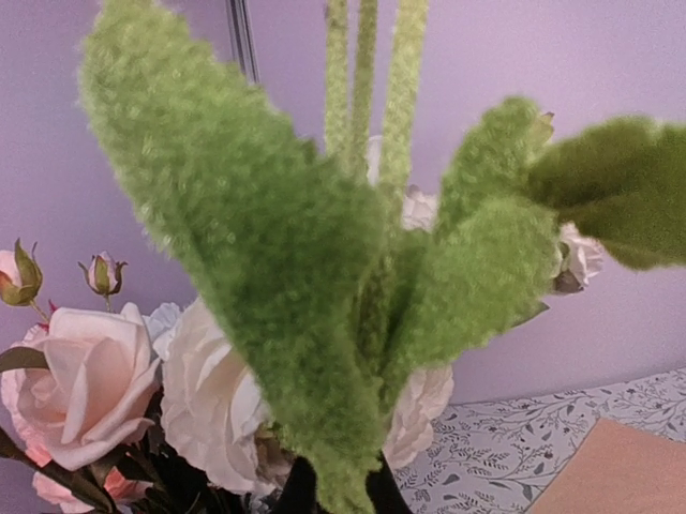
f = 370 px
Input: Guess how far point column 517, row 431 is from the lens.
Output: About 566 mm.
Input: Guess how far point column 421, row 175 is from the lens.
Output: About 606 mm.
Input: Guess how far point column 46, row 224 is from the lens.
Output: About 288 mm.
